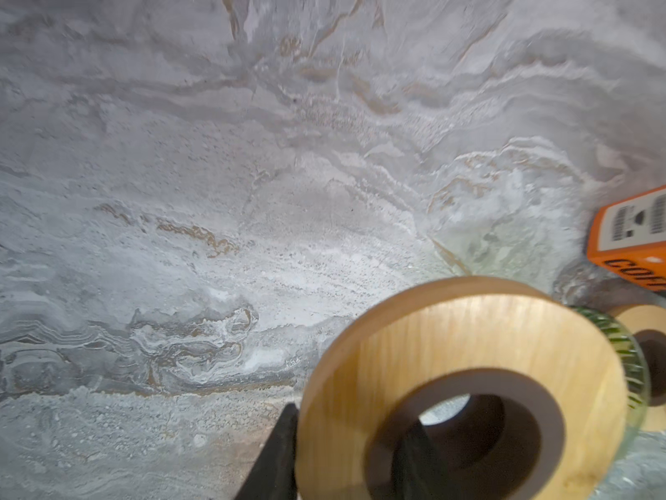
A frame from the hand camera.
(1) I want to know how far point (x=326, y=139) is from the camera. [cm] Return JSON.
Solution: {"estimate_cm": 25.8}
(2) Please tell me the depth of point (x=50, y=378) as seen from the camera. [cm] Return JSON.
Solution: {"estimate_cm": 23.9}
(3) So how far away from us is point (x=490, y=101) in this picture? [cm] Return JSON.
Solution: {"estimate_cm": 26.4}
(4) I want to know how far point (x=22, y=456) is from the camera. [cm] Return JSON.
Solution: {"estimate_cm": 23.5}
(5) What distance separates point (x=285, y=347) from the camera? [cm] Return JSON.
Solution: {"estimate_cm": 24.4}
